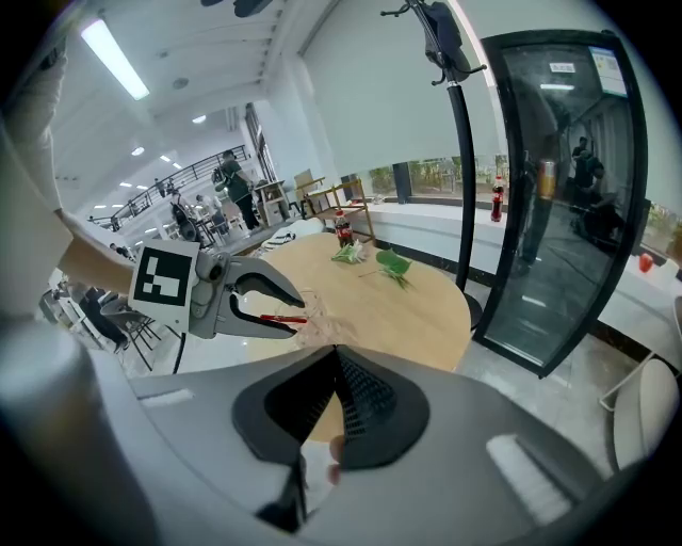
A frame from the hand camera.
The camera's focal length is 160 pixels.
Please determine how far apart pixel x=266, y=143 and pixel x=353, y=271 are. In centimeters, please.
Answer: 394
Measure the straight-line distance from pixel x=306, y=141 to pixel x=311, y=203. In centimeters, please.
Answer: 81
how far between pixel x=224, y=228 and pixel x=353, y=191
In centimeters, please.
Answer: 394
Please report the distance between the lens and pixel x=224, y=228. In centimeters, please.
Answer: 393
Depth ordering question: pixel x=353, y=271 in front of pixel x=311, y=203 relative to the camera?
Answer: yes
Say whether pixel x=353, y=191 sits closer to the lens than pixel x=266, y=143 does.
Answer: yes
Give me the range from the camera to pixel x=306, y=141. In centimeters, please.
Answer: 163
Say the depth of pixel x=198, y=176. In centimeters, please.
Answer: 452
